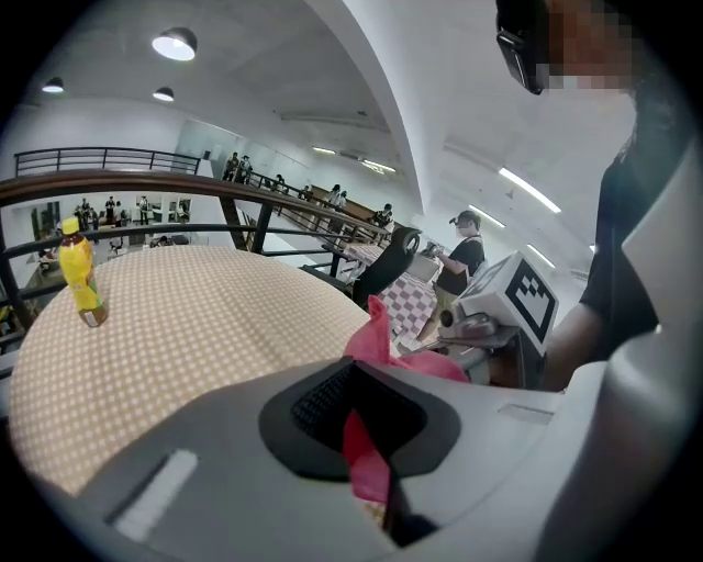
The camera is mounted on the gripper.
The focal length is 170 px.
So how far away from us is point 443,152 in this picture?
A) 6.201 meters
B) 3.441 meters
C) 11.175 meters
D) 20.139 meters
B

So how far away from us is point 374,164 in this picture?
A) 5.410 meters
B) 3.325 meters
A

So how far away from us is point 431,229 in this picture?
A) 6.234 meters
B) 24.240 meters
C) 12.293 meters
A

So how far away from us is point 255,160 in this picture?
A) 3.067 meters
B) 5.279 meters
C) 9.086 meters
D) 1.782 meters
B

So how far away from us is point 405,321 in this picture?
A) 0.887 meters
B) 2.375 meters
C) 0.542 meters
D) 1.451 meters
D

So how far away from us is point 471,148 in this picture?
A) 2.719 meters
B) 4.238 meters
A

